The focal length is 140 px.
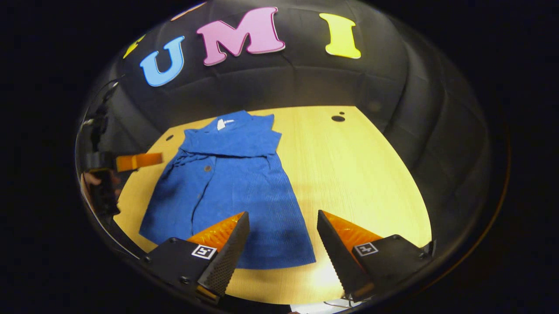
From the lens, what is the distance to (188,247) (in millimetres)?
60

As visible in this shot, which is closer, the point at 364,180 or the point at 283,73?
the point at 364,180

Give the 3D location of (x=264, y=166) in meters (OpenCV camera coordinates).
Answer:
(-0.039, 0.015, 0.330)

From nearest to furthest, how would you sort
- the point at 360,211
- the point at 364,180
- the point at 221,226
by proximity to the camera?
1. the point at 221,226
2. the point at 360,211
3. the point at 364,180

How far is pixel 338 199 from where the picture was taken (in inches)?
9.90

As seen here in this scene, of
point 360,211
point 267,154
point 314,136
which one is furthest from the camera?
point 314,136

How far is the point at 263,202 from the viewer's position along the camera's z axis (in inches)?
9.96

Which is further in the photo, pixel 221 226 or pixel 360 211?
pixel 360 211

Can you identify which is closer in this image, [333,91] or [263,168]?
[263,168]

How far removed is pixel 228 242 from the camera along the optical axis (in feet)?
0.273

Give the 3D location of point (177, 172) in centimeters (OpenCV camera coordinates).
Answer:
(-32.2, 4.2, 34.8)

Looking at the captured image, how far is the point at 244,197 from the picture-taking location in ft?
0.866

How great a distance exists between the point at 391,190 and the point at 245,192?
0.328 meters

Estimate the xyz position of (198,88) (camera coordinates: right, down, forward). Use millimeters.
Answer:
(-390, -390, 496)

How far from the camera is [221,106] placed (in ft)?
1.955

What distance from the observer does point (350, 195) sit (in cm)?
25.4

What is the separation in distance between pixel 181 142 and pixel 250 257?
0.579 meters

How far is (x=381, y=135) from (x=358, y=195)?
0.992ft

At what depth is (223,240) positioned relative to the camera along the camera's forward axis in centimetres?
8.6

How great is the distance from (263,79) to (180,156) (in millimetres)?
469

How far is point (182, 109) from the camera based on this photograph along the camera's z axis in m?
0.576

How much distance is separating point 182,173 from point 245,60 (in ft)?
1.730

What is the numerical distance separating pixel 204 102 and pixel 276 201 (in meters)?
0.642
